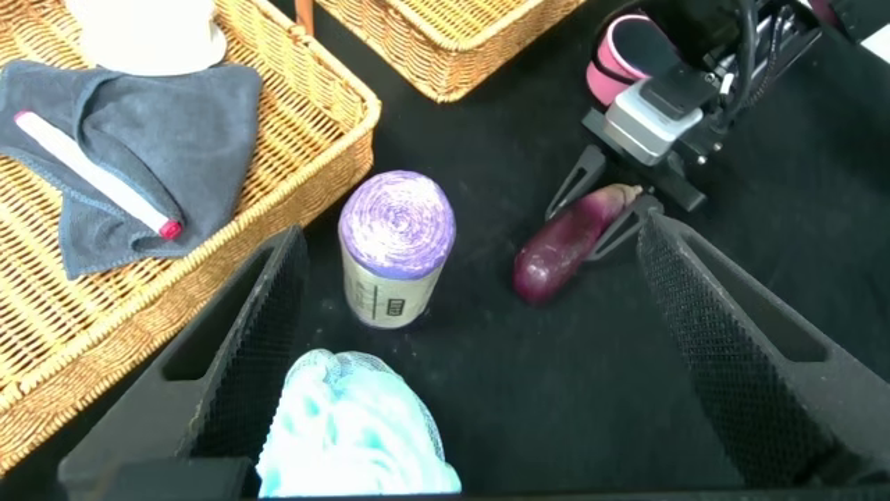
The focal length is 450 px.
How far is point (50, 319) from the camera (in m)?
0.288
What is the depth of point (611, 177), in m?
0.388
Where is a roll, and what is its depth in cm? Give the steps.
Location: (397, 216)
Edge pixels: (342, 255), (452, 243)
Span in pixels = √((452 − 342)² + (255 − 243)²) = 111 px
Real span ≈ 5.9 cm
Distance from the camera = focal length × real span / span in pixels = 450 × 5.9 / 111 = 23.9 cm
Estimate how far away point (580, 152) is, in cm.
43.4
